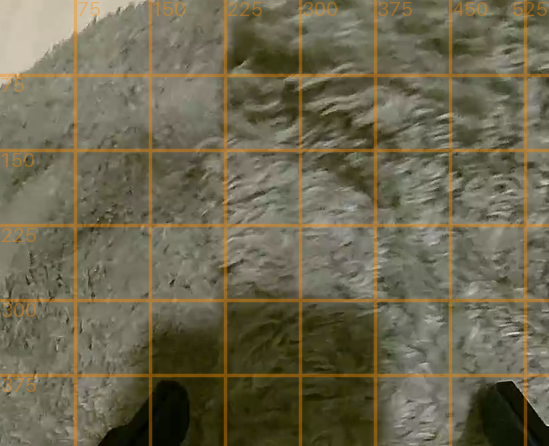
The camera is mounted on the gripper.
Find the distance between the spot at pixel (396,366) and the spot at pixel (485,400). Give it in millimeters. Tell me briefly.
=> Roughly 29 millimeters in a straight line.
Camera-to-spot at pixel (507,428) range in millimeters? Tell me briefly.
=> Roughly 80 millimeters from the viewpoint.
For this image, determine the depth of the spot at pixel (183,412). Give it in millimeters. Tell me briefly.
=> About 111 millimeters.
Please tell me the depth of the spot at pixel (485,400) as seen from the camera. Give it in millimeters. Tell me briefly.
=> 94 millimeters.
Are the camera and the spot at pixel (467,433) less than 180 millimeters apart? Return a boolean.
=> true
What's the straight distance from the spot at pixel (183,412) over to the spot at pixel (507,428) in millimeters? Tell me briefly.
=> It comes to 92 millimeters.
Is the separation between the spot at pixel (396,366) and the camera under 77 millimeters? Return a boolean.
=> false
